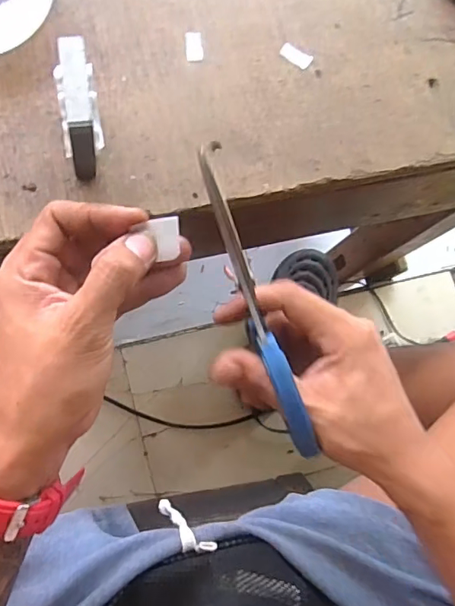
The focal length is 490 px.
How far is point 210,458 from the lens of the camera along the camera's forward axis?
786 mm

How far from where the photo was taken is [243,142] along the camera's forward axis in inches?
14.14

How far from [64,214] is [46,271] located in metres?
0.03

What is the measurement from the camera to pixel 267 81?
0.38 metres

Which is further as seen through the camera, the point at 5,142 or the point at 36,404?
the point at 5,142

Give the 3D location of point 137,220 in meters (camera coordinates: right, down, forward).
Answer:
(-0.046, -0.041, 0.244)

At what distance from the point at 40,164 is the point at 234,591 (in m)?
0.33

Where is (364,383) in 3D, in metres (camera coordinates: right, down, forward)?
(0.074, 0.046, 0.282)

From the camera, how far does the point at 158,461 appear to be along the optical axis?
0.77 meters

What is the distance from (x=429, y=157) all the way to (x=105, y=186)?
23.6 centimetres

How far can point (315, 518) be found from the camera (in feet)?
1.44

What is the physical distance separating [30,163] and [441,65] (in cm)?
31.6

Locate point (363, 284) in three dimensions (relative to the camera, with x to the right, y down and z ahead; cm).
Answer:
(24.2, -2.9, 94.8)

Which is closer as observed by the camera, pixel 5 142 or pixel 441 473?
pixel 441 473

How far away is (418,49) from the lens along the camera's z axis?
0.41m

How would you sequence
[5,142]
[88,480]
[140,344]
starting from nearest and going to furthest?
[5,142] → [88,480] → [140,344]

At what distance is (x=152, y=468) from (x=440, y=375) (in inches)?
18.17

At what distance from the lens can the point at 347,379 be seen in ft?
0.93

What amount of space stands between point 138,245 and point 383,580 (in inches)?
13.03

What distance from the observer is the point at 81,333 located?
8.58 inches

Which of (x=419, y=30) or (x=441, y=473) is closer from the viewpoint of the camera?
(x=441, y=473)

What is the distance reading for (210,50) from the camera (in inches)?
14.63

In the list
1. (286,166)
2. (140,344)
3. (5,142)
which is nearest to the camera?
(5,142)
